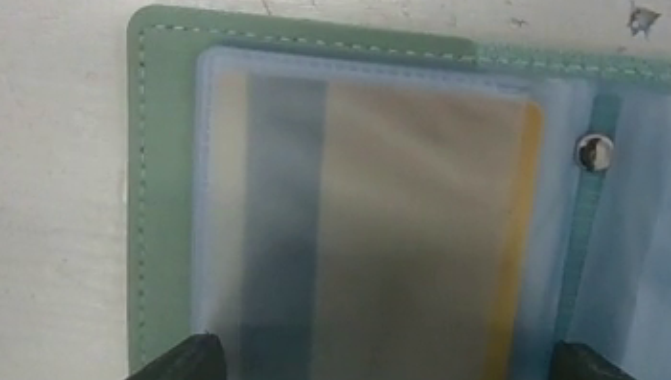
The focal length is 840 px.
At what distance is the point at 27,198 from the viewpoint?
0.532ft

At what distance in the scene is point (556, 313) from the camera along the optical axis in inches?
5.68

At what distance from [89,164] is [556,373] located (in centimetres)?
9.2

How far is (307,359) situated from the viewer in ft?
0.502

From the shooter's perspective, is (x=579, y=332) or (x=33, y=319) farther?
(x=33, y=319)

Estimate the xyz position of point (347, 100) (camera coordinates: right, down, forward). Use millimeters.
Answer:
(2, -15, 143)

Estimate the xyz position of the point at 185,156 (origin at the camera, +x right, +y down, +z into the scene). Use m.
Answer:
(-0.027, -0.006, 0.154)

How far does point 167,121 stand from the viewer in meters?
0.153

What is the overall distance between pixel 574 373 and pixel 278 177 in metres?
0.061

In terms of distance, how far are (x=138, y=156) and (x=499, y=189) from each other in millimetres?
65

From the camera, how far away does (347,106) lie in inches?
5.63

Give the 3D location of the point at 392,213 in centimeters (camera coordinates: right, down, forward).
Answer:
(1.0, 0.4, 14.5)

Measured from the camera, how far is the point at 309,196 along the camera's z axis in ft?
0.484

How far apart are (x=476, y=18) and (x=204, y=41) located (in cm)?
4.7

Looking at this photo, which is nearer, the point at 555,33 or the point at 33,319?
the point at 555,33

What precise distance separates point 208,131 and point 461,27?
0.048m

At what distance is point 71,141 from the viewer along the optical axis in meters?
0.158

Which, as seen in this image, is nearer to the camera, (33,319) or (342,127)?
(342,127)

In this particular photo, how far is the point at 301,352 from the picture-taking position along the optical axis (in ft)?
0.502

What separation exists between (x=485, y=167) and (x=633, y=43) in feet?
0.105

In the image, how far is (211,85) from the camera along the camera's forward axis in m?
0.150
